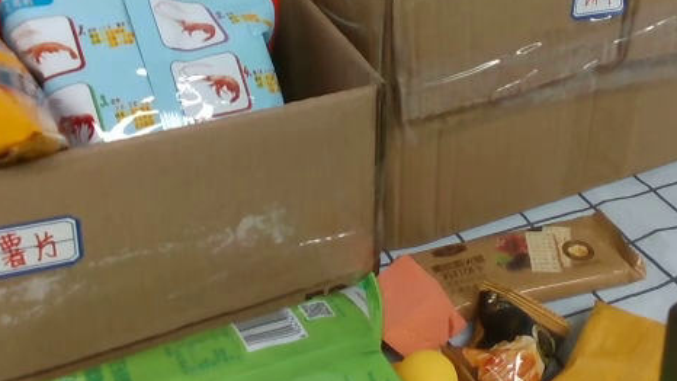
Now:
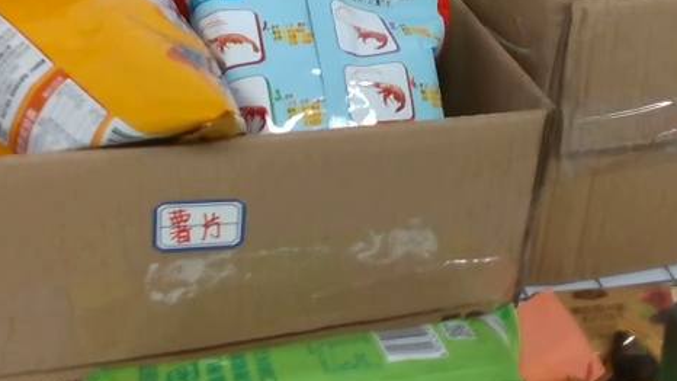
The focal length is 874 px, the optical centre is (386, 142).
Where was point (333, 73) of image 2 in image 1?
[160, 71]
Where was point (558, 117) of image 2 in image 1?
[391, 88]
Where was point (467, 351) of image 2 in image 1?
[326, 329]
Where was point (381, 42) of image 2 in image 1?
[208, 34]
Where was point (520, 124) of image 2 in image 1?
[352, 102]
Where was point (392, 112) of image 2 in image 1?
[227, 104]
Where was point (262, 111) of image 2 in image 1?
[88, 119]
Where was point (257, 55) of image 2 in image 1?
[76, 62]
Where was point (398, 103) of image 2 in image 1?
[233, 94]
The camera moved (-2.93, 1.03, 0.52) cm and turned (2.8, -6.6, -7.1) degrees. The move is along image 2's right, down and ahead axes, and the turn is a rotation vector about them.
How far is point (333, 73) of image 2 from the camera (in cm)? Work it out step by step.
Match in image 1: (160, 71)
Lens distortion: small
Corrected for the turn = (160, 71) rotated by (-2.8, 6.6, 7.1) degrees = (273, 94)
Parallax in x = 273 − 333 = -60 px
Pixels from centre = 273 − 386 = -113 px
Depth = (focal length × move right − pixels from centre × move ahead) ÷ parallax = (874 × (-2.93) − (-113) × 0.52) ÷ (-60) = (-2560.82 − (-58.76)) ÷ (-60) = -2502.06 ÷ (-60) = 41.7 cm
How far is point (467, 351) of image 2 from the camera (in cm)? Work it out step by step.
Match in image 1: (326, 329)
Lens distortion: small
Corrected for the turn = (326, 329) rotated by (-2.8, 6.6, 7.1) degrees = (401, 371)
Parallax in x = 401 − 467 = -66 px
Pixels from centre = 401 − 386 = 15 px
Depth = (focal length × move right − pixels from centre × move ahead) ÷ parallax = (874 × (-2.93) − 15 × 0.52) ÷ (-66) = (-2560.82 − 7.8) ÷ (-66) = -2568.62 ÷ (-66) = 38.9 cm
